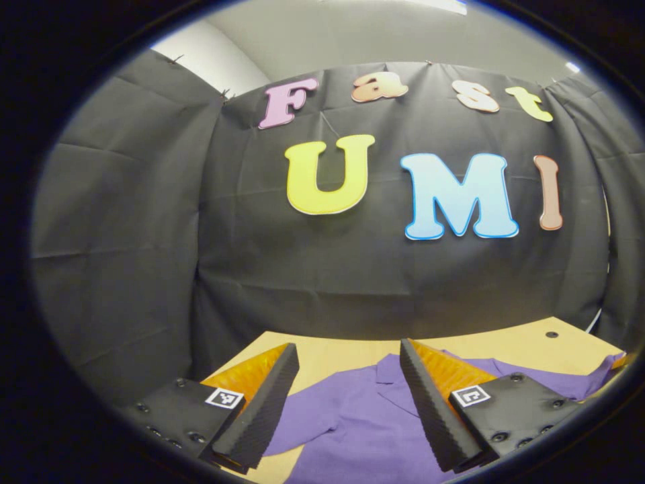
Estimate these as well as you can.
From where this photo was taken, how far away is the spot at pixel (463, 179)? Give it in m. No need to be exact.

~0.58 meters

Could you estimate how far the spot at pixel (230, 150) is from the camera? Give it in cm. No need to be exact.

~99 centimeters

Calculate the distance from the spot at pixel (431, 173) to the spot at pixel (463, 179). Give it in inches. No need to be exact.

~5 inches

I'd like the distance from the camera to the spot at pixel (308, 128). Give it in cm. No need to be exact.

~84 centimeters

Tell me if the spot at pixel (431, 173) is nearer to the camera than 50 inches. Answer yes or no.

yes

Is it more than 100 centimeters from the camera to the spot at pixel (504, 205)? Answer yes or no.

no

